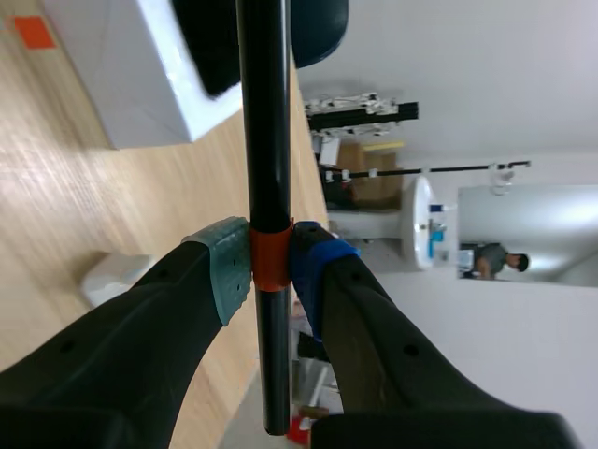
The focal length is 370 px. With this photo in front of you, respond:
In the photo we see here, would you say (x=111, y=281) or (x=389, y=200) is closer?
(x=111, y=281)

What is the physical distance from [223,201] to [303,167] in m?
0.236

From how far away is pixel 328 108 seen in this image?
1.886 m

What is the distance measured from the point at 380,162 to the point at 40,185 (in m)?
2.373

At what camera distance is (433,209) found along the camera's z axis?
2.394 meters

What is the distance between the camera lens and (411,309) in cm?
237.7

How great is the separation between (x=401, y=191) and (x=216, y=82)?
2.307 metres

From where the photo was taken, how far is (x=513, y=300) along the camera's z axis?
85.20 inches

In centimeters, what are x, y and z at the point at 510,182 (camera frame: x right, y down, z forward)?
(132.2, -25.4, 232.7)

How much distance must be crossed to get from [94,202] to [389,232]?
218.2cm

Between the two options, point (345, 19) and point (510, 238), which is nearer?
point (345, 19)

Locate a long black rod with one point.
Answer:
(263, 113)

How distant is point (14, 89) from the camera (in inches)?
8.76

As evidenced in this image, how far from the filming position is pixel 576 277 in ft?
6.784

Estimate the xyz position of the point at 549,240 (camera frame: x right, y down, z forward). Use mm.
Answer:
(1470, 110, 2166)

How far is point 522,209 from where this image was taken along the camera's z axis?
7.433 ft

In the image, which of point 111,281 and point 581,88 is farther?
point 581,88

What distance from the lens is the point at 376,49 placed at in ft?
5.193
